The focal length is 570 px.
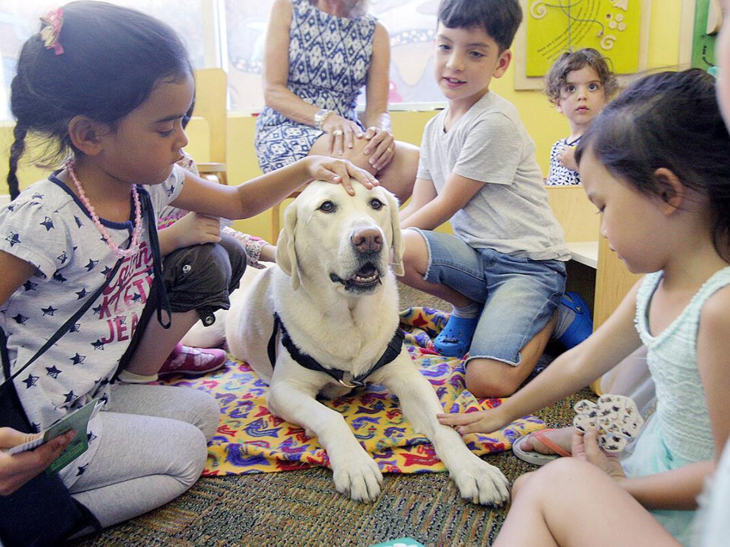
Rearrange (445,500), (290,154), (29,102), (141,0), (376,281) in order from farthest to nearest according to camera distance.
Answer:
(290,154) > (376,281) > (445,500) > (29,102) > (141,0)

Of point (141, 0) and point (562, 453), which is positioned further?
point (562, 453)

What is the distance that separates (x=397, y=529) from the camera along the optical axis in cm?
95

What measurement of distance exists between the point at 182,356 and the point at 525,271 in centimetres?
107

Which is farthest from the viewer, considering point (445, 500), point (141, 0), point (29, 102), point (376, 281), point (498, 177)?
point (498, 177)

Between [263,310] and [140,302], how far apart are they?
21.3 inches

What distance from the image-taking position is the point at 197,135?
240 cm

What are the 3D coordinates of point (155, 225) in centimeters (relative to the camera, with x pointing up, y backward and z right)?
(9, -107, -39)

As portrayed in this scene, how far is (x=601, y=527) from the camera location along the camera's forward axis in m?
0.57

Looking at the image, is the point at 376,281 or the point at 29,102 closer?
the point at 29,102

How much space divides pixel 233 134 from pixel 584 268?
228cm

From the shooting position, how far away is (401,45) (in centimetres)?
343

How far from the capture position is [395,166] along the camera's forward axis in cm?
211

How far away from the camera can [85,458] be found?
968mm

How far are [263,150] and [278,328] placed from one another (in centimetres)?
98

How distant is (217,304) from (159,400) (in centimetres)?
31

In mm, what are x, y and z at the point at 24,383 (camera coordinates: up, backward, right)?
(-151, -804, -469)

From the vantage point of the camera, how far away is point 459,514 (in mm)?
1000

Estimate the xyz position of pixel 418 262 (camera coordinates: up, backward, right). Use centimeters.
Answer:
(3, -176, 16)

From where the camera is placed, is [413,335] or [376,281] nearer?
[376,281]

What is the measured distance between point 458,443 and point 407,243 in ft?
2.46

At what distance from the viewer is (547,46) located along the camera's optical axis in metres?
3.21

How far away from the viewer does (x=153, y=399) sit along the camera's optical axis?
1.26 metres
